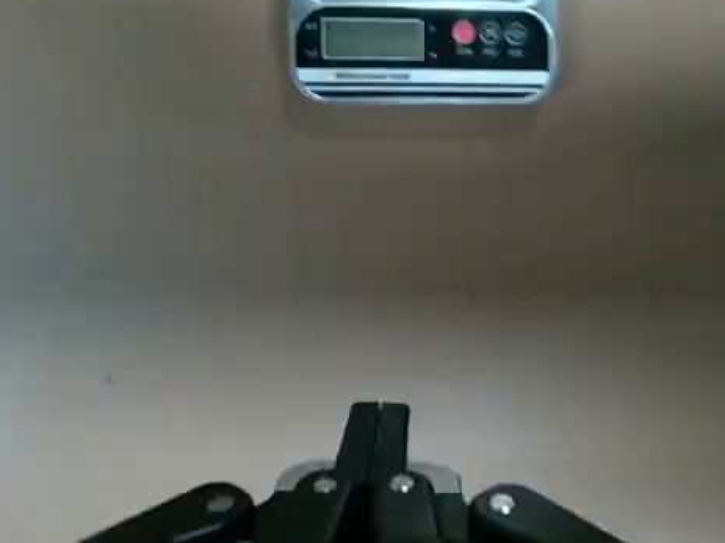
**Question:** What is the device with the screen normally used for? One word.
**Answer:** Weighing

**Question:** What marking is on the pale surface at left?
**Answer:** A small dark speck

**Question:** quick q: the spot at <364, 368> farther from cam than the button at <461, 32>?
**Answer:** Yes

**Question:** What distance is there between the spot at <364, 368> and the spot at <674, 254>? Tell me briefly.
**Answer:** Estimated: 20.8cm.

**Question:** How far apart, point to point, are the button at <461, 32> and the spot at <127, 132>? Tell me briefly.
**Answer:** Best guess: 19.7cm.

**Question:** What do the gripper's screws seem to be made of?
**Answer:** Shiny metal

